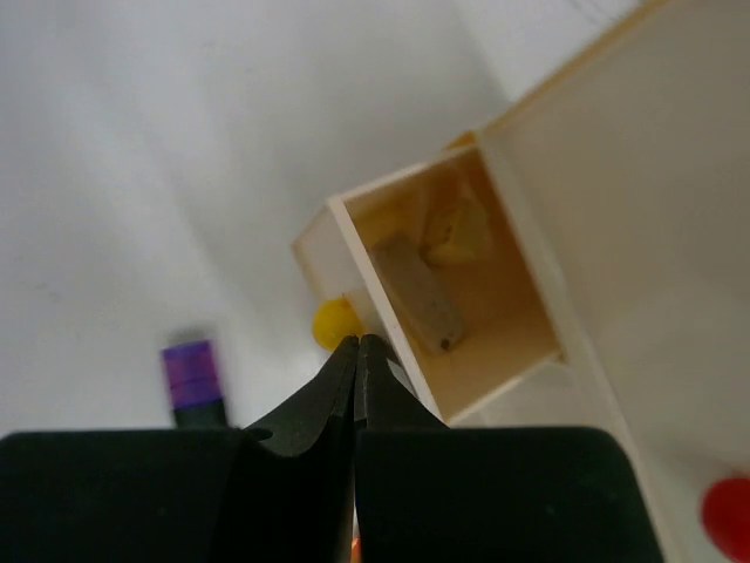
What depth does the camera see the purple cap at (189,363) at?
The purple cap at (189,363) sits about 24.2 cm away.

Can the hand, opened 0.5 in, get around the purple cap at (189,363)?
no

